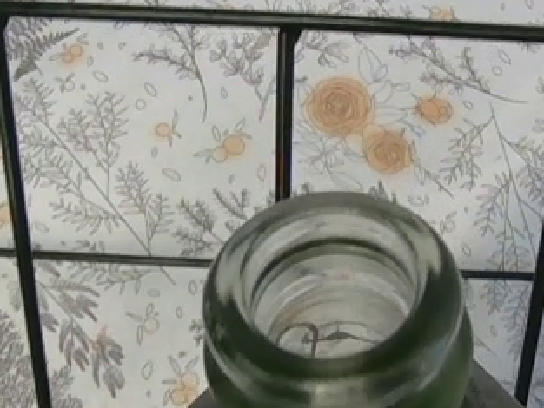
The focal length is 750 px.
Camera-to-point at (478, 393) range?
0.111 meters.
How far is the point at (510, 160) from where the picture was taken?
0.425 meters.
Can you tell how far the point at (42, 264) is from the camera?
0.422 meters.
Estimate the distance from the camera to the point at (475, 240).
0.406 meters.
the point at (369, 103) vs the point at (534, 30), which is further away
The point at (369, 103).
